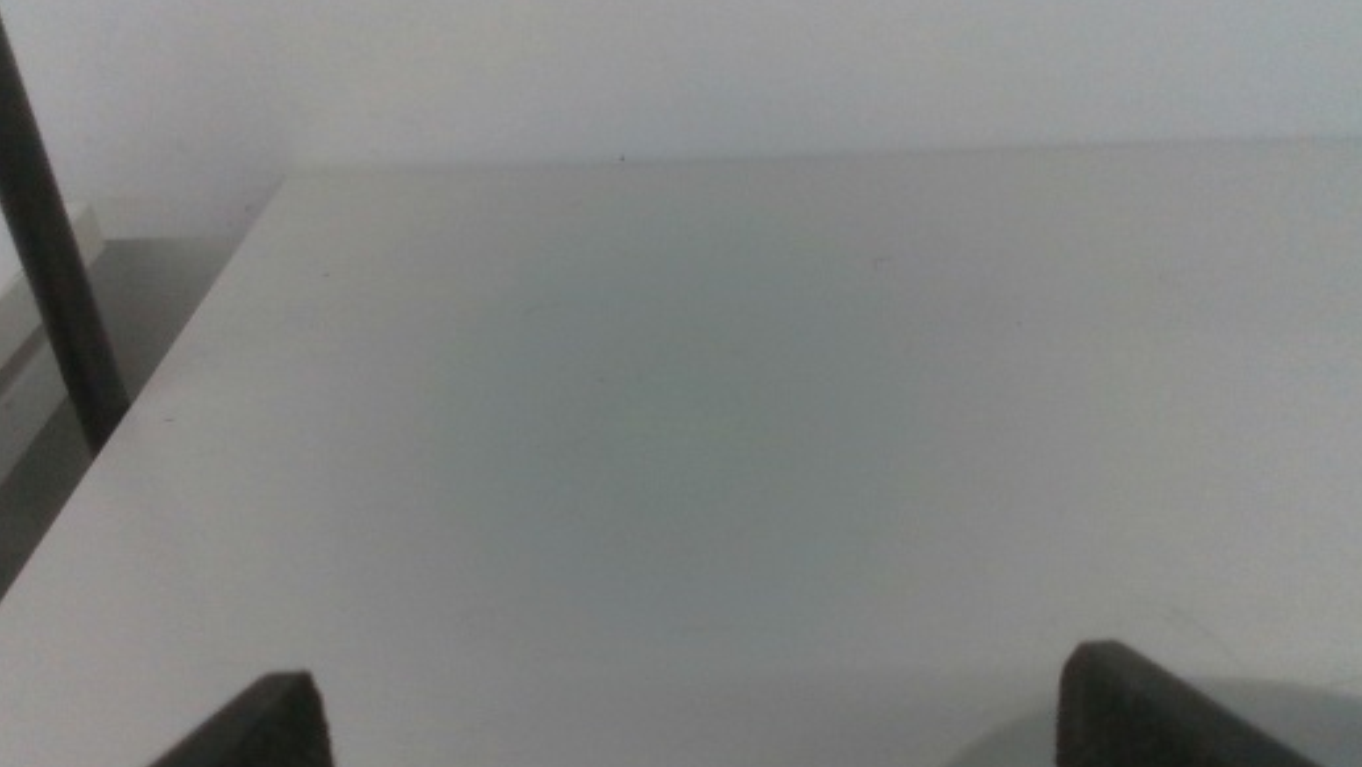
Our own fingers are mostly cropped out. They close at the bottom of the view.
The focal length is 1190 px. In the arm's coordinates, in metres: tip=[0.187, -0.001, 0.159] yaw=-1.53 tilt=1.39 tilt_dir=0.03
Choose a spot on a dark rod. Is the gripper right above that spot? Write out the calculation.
Dark rod: at (72, 328)
Going straight down, the gripper lands: below the image
Error right in the image ≈ -0.217 m
Error up in the image ≈ 0.308 m
Image right, in the arm's axes = (cos(yaw), sin(yaw)) = (cos(-1.53), sin(-1.53)) = (0.041, -0.999)
Image up, in the arm's axes = (-sin(yaw), cos(yaw)) = (0.999, 0.041)
Move = error right × image right + error up × image up = -0.217 × (0.041, -0.999) + 0.308 × (0.999, 0.041) = (0.299, 0.229) m
Target = tip + move = (0.187, -0.001) + (0.299, 0.229) = (0.486, 0.228) m
Length of the move = √(0.299² + 0.229²) = 0.377 m
Lined up (within 0.02 m)? 0.377 ≥ 0.02, so no
